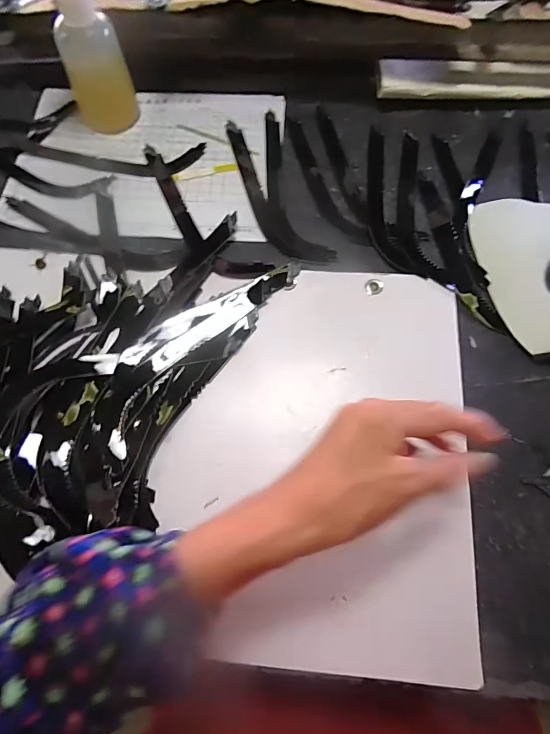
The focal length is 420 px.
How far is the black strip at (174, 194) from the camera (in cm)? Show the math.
Opposite edges: (148, 145), (197, 249)
Real size ≈ 11.9 cm
Size in pixels = √((197 - 148)² + (249 - 145)²) = 115 px
Depth = focal length · real size / size in pixels = 420 · 11.9 / 115 = 43.5 cm
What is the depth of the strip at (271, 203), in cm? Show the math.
Opposite edges: (266, 113), (333, 261)
Real size ≈ 16.8 cm
Size in pixels = √((333 - 266)² + (261 - 113)²) = 162 px
Depth = focal length · real size / size in pixels = 420 · 16.8 / 162 = 43.6 cm
